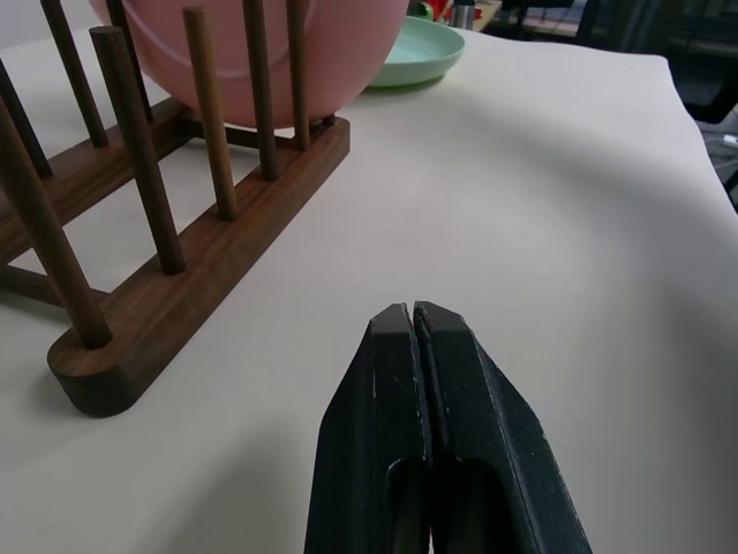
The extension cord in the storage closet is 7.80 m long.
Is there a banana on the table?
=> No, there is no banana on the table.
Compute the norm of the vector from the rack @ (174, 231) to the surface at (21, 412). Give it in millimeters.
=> The distance is about 71 millimetres.
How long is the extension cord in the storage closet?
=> 7.80 m
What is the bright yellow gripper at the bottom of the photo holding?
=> The gripper is black rather than yellow, and its closed fingers aren't visibly holding anything.
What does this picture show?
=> A dark gripper points over a white tabletop with a brown wooden rack, a pink dish and a pale green dish on it.
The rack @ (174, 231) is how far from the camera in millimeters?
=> Around 155 millimetres.
